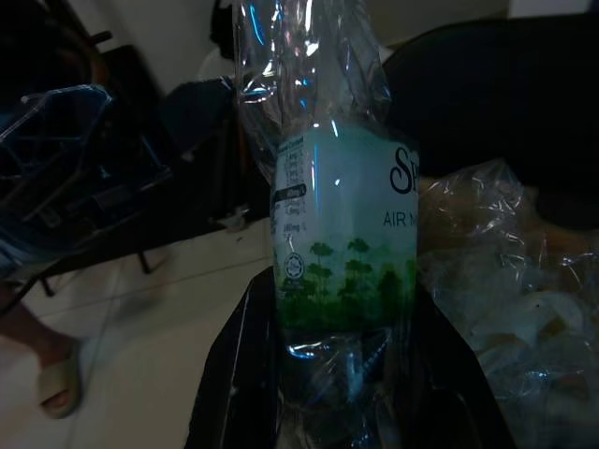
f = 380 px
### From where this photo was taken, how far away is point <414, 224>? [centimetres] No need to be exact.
Close to 7cm.

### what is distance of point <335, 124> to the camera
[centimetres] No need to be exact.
Point <335, 124> sits about 7cm away.

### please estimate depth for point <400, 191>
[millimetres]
About 73mm from the camera.

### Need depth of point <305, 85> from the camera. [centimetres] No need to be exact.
Roughly 9cm from the viewpoint.

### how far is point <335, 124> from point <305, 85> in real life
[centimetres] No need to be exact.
Roughly 2cm in a straight line.

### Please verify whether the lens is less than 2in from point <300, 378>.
Nope

